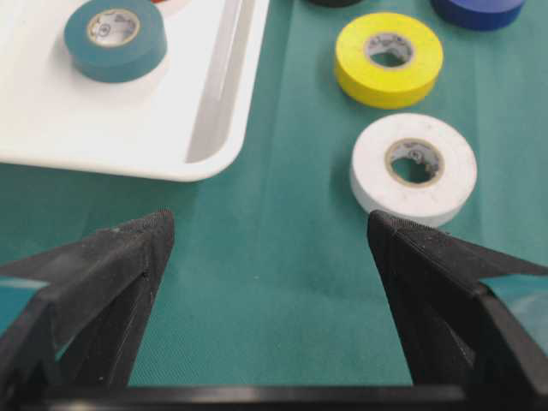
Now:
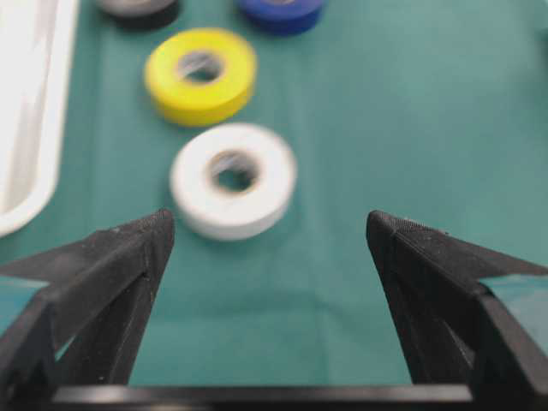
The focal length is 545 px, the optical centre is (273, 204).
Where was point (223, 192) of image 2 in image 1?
[400, 180]
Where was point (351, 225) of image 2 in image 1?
[528, 239]
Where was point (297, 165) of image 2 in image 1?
[476, 166]
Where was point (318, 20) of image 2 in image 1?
[516, 20]
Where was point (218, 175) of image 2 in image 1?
[397, 162]
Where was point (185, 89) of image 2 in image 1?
[371, 69]
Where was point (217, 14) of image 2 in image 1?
[407, 0]
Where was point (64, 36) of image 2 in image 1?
[265, 1]
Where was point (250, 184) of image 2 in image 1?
[428, 177]
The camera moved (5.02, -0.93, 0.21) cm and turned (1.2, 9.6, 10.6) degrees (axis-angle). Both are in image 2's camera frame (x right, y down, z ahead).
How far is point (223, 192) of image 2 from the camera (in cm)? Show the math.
In image 1: (400, 180)
Lens distortion: small
Corrected for the turn = (400, 180) rotated by (-1.2, -9.6, -10.6) degrees = (302, 178)
Disparity in x = 302 - 223 = 79 px
Pixels from centre = 302 - 273 = 29 px
Depth = (focal length · move right - pixels from centre · move ahead) / disparity = (545 · 5.02 - 29 · 0.21) / 79 = (2735.9 - 6.09) / 79 = 2729.81 / 79 = 34.6 cm
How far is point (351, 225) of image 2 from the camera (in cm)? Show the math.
In image 1: (528, 239)
Lens distortion: small
Corrected for the turn = (528, 239) rotated by (-1.2, -9.6, -10.6) degrees = (427, 211)
Disparity in x = 427 - 351 = 76 px
Pixels from centre = 427 - 273 = 154 px
Depth = (focal length · move right - pixels from centre · move ahead) / disparity = (545 · 5.02 - 154 · 0.21) / 76 = (2735.9 - 32.34) / 76 = 2703.56 / 76 = 35.6 cm
